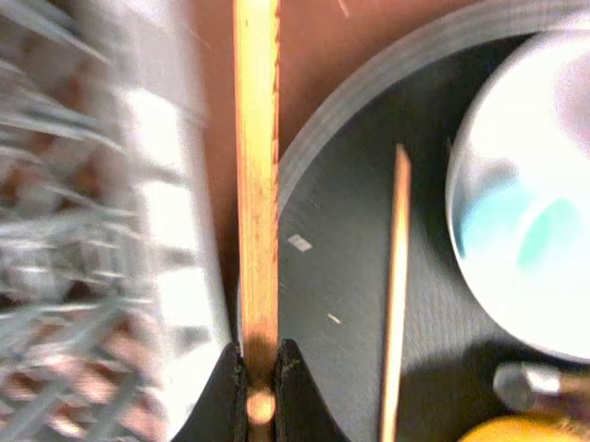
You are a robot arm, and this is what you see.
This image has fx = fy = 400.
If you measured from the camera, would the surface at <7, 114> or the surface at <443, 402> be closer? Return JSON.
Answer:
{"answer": "surface at <7, 114>"}
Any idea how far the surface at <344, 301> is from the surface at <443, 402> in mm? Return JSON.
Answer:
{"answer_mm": 93}
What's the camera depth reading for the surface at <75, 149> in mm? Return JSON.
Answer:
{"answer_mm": 230}
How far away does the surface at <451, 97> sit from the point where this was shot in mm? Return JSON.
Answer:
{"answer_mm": 238}
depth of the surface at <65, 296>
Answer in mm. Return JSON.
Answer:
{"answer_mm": 242}
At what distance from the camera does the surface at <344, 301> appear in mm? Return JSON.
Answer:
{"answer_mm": 253}
